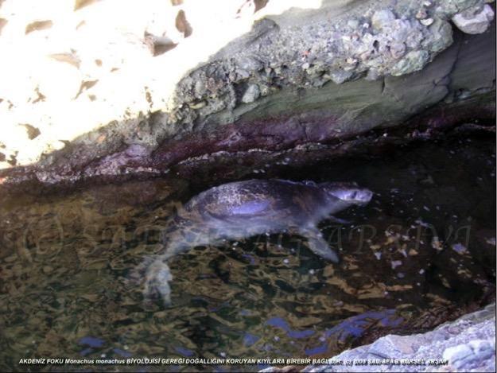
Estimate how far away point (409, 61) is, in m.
4.836
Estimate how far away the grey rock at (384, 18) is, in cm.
461.3
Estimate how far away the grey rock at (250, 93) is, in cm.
505.9
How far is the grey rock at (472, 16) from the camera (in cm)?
471.1
